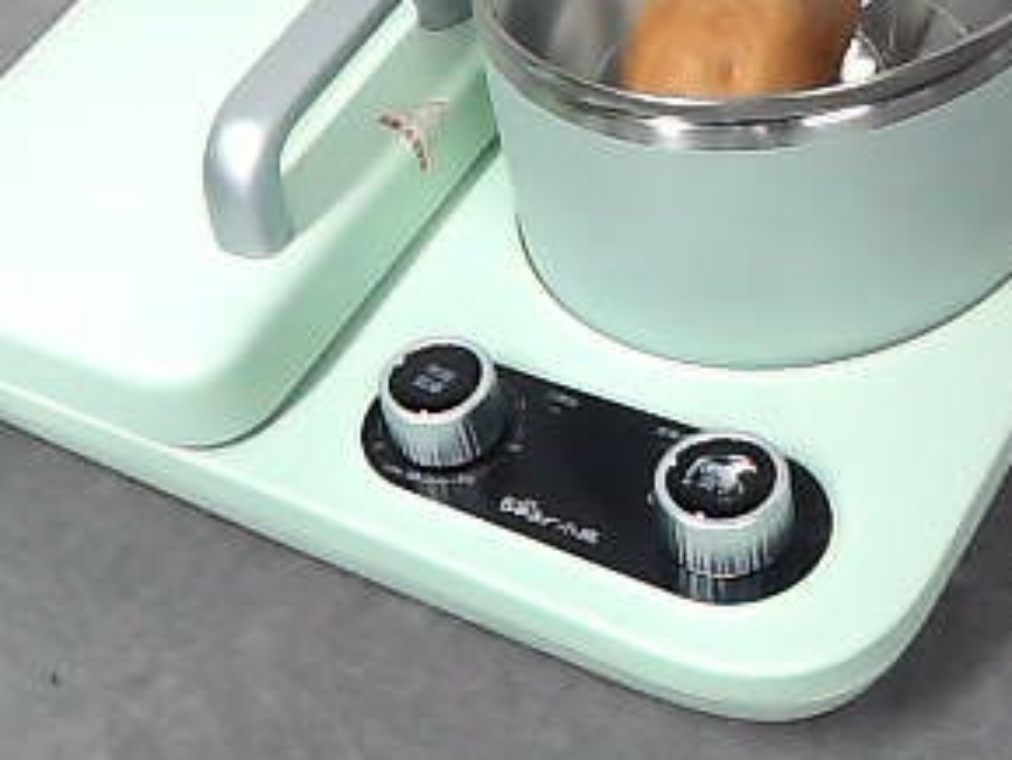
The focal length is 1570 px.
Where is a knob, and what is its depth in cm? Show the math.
Position in the image: (723, 485)
Endpoints: (724, 436), (724, 576)
Span in pixels = 576 - 436 = 140 px
Physical span: about 3.7 cm
Depth = focal length * physical span / span in pixels = 1570 * 3.7 / 140 = 41.5 cm
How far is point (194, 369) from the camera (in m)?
0.45
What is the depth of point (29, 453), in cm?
56.8
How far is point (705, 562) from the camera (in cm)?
39.6
